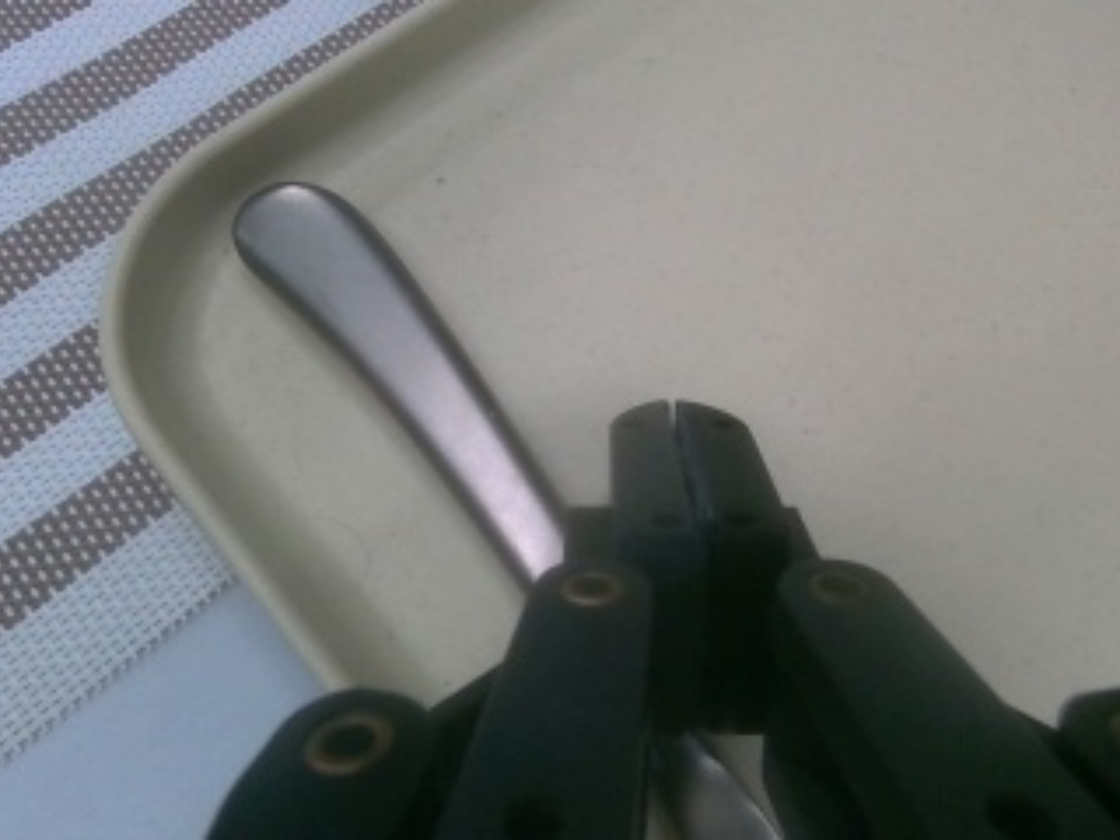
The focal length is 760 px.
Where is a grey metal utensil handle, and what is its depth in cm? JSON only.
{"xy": [316, 253], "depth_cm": 11.8}
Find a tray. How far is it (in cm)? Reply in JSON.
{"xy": [904, 229], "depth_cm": 13.0}
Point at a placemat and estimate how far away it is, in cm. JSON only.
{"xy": [40, 565], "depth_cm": 10.9}
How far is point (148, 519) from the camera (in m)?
0.112
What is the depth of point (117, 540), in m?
0.111
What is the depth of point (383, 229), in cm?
12.5
